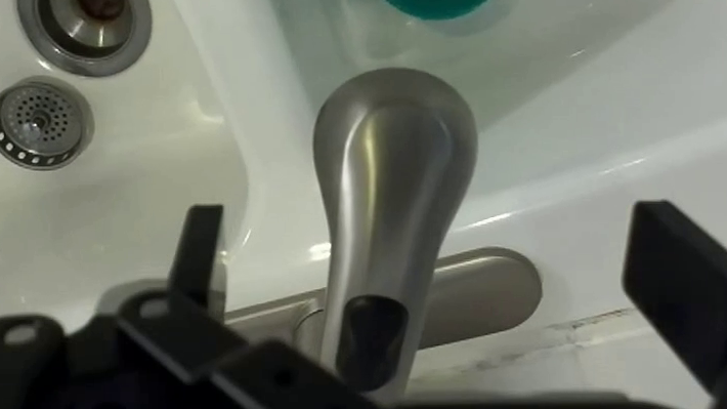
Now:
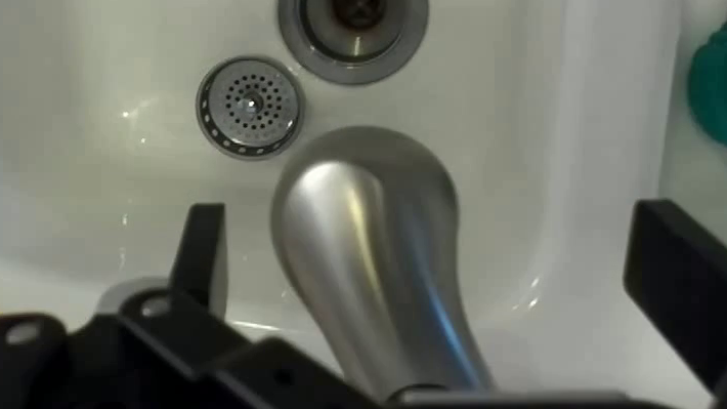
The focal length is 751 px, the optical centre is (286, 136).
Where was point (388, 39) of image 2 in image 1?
[131, 22]
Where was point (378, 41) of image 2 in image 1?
[119, 29]
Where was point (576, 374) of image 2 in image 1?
[300, 271]
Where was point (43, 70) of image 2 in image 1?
out of view
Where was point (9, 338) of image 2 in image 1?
on the gripper
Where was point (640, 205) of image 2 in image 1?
on the gripper
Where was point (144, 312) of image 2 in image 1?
on the gripper
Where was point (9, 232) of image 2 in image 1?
out of view
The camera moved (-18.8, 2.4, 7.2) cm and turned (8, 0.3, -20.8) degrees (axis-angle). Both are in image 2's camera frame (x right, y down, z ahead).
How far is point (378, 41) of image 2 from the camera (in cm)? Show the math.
In image 1: (119, 29)
Lens distortion: small
With the camera's turn undone = (119, 29) rotated by (-8, -0.3, 20.8) degrees = (147, 80)
Disparity in x = 147 - 378 = -231 px
Pixels from centre = 147 - 286 = -139 px
Depth = (focal length * move right - pixels from centre * move ahead) / disparity = (751 * (-18.8) - (-139) * 7.2) / (-231) = (-14118.8 - (-1000.8)) / (-231) = -13118 / (-231) = 56.8 cm
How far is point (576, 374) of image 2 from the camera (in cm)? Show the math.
In image 1: (300, 271)
Lens distortion: small
With the camera's turn undone = (300, 271) rotated by (-8, -0.3, 20.8) degrees = (227, 376)
Disparity in x = 227 - 576 = -349 px
Pixels from centre = 227 - 286 = -59 px
Depth = (focal length * move right - pixels from centre * move ahead) / disparity = (751 * (-18.8) - (-59) * 7.2) / (-349) = (-14118.8 - (-424.8)) / (-349) = -13694 / (-349) = 39.2 cm
